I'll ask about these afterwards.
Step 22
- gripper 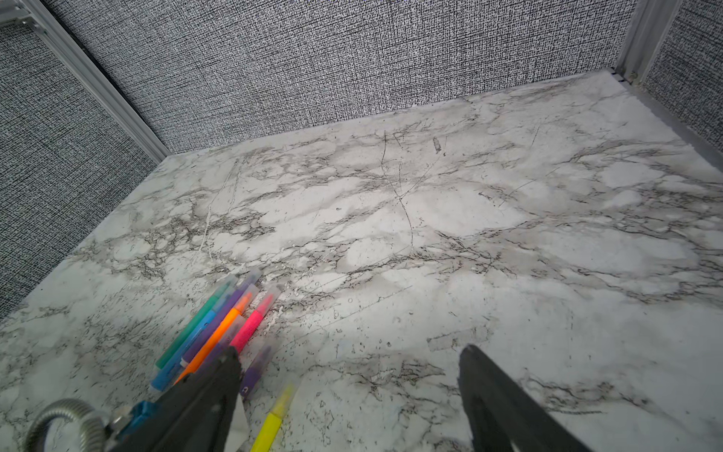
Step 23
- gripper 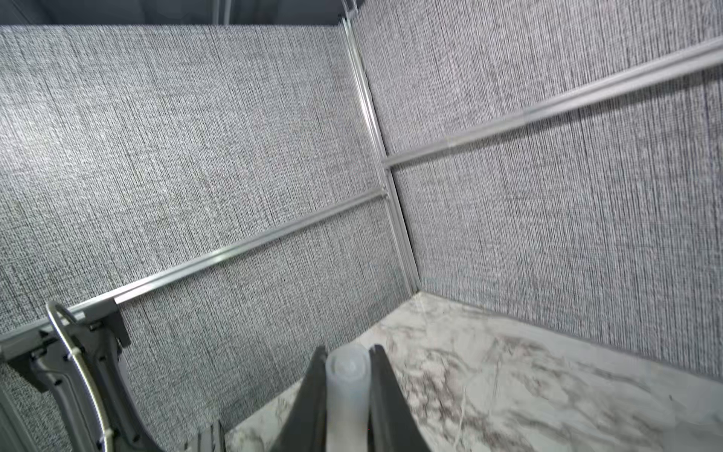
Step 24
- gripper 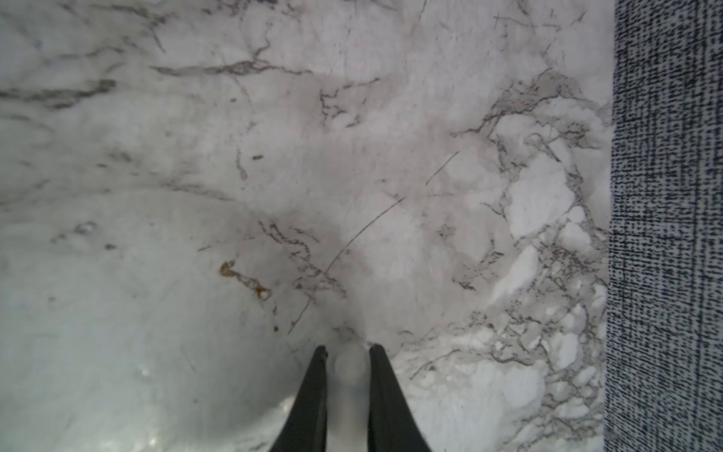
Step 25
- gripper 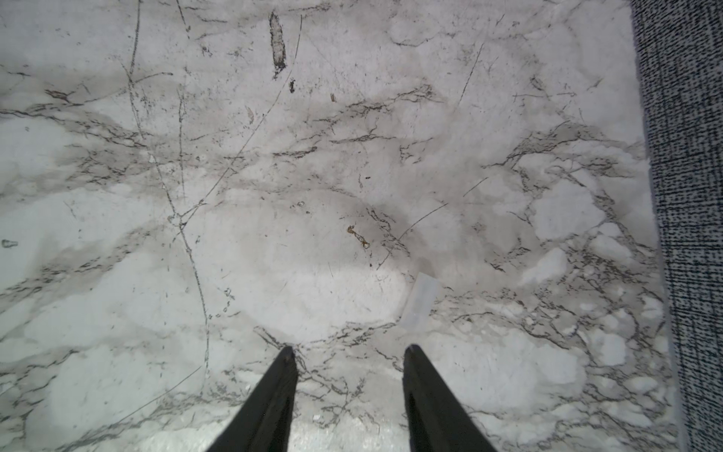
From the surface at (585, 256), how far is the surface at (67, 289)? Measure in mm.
Just about 348 millimetres.
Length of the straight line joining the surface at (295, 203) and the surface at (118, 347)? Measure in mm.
Roughly 134 millimetres in a straight line.
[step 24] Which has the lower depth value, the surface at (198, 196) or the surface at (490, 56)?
Should be the surface at (198, 196).
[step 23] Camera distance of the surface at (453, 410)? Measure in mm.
Looks like 486 millimetres.
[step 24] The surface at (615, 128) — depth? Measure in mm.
It's about 166 millimetres away.
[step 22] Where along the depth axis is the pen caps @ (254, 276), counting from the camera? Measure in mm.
Roughly 361 millimetres from the viewpoint.
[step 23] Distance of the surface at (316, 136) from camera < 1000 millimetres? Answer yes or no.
yes
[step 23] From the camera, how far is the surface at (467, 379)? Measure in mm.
It's 539 millimetres away.
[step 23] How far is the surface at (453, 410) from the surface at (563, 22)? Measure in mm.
Roughly 690 millimetres in a straight line.
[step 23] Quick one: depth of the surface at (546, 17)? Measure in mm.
Somewhere near 459 millimetres.
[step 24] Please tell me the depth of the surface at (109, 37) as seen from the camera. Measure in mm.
It's about 68 millimetres away.
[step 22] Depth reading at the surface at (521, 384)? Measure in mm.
Somewhere near 210 millimetres.
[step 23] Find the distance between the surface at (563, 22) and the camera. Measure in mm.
Around 443 millimetres.
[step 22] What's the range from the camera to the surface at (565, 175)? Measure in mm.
Maybe 328 millimetres.
